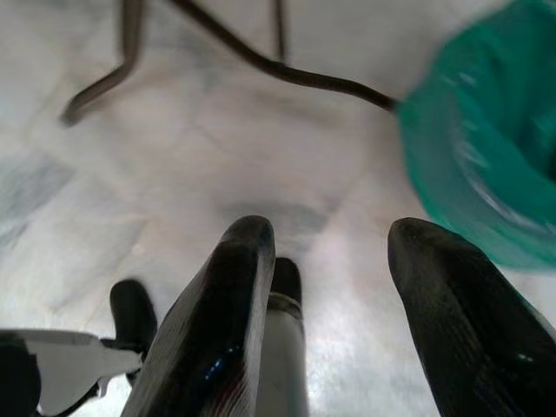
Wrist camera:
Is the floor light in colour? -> Yes, it is.
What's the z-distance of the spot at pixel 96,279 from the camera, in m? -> Maybe 0.652 m.
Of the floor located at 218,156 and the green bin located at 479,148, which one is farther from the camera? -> It's the floor.
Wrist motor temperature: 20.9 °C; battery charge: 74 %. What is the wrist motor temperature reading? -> The wrist motor temperature reads 20.9 °C.
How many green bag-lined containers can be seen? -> One.
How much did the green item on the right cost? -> Can't tell from the photo.
